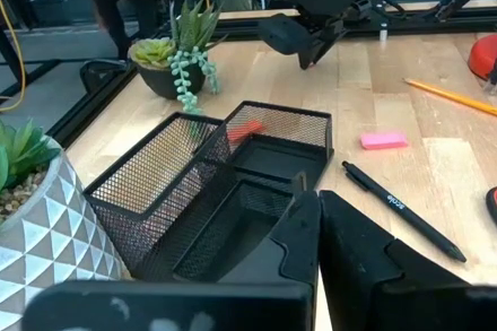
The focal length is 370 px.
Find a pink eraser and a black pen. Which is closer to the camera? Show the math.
Pink eraser: at (392, 140), depth ~ 39.8 cm
Black pen: at (367, 184), depth ~ 34.7 cm
Depths: 34.7 < 39.8
Closer to the camera: black pen
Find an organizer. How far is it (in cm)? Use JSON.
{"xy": [221, 157], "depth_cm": 31.1}
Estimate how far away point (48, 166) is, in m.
0.229
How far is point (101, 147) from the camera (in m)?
0.451
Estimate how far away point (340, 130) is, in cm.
43.3
